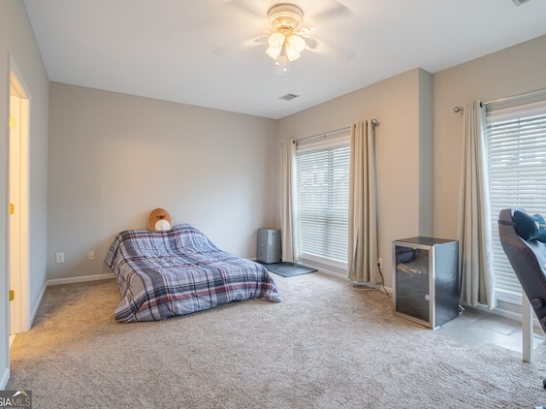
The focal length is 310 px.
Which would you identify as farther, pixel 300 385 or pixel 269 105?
pixel 269 105

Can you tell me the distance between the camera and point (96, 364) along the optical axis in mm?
2192

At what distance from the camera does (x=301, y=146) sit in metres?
5.20

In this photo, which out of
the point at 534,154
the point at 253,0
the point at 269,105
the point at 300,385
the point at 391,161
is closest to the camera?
the point at 300,385

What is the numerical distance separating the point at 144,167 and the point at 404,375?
4.11 m

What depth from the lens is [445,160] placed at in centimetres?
342

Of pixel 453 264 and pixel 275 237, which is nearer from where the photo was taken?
pixel 453 264

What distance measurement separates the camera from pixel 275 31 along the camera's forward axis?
254 cm

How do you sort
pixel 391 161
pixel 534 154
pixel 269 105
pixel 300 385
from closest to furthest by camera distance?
pixel 300 385
pixel 534 154
pixel 391 161
pixel 269 105

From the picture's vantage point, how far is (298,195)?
17.5 ft

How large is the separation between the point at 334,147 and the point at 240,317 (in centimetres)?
278

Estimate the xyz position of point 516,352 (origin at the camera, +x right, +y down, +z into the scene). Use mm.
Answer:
(1848, 1122, 2322)

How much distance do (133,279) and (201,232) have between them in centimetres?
184

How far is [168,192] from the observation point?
188 inches

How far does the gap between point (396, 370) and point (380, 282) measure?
1814mm

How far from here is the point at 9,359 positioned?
2048mm

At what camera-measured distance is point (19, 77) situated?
2.31m

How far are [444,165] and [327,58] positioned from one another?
174cm

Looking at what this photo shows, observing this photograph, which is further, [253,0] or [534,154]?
[534,154]

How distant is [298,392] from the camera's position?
6.14 feet

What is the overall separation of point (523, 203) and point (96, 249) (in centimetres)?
503

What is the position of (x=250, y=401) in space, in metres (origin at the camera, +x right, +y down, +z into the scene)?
(-0.13, 1.13, 1.79)

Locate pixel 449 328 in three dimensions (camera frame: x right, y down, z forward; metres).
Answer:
(1.60, 1.12, 2.79)
